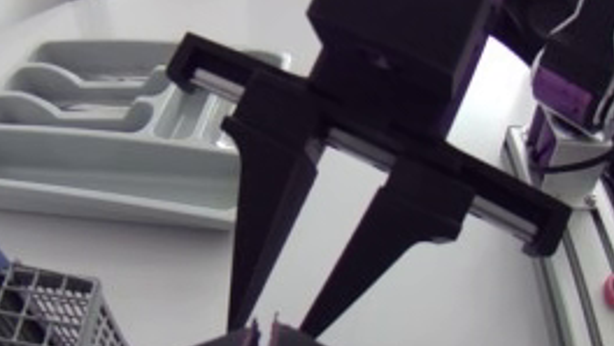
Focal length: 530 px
Q: Need depth of the spot at pixel (26, 242) from the camera. A rough figure will do.
A: Close to 46 cm.
Q: Need depth of the spot at pixel (545, 228) from the camera. A rough figure will do.
A: Close to 18 cm.
Q: Need depth of the spot at pixel (163, 133) from the camera. A rough figure will do.
A: Close to 54 cm.
Q: Need depth of the grey drawer organizer located at (82, 149) from the camera. A rough figure will do.
A: Close to 51 cm.
Q: Need depth of the spot at pixel (154, 298) from the camera. A rough figure will do.
A: Close to 42 cm.
Q: Need depth of the spot at pixel (208, 84) from the camera. A rough figure will do.
A: Close to 21 cm.
Q: Is the spot at pixel (340, 49) farther from the camera than the spot at pixel (601, 35), or is it the other way around?
A: The spot at pixel (601, 35) is further.
Q: Estimate how far the grey drawer organizer located at (82, 149) lies from the spot at pixel (163, 133) in the physical scene. A rough figure will do.
A: Looks like 9 cm.
